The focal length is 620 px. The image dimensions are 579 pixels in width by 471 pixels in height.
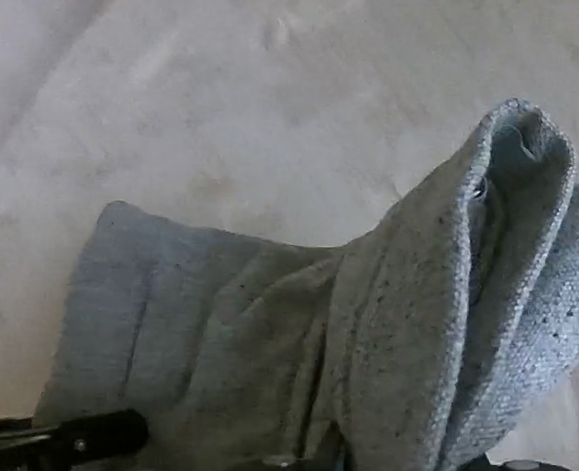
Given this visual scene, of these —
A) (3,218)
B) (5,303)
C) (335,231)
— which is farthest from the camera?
(3,218)

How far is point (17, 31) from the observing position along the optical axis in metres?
1.569

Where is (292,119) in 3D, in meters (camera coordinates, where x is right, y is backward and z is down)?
(0.001, -0.463, -0.087)

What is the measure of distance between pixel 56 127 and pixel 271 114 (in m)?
0.382

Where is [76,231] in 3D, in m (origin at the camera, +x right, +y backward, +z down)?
(-0.196, -0.545, -0.007)

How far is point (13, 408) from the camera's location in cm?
44.3

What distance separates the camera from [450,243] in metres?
0.115

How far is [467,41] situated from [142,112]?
1.158ft

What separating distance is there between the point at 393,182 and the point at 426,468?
26.4cm

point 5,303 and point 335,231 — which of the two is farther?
point 5,303

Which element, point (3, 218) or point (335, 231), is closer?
point (335, 231)

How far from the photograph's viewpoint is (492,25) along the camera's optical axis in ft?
1.325

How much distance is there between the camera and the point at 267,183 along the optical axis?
428mm

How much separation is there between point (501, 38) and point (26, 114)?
2.279 ft

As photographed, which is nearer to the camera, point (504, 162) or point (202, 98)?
point (504, 162)

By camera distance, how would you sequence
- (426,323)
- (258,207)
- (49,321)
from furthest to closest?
1. (49,321)
2. (258,207)
3. (426,323)

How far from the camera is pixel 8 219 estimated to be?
2.141 ft

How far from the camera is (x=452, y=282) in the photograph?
0.114m

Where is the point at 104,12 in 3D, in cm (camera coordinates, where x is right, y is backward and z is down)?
(-31.5, -95.3, -36.8)

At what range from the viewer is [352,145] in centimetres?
40.3

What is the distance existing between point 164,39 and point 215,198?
14.20 inches

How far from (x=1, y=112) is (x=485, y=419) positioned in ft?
5.518

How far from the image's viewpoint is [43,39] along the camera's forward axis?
64.27 inches
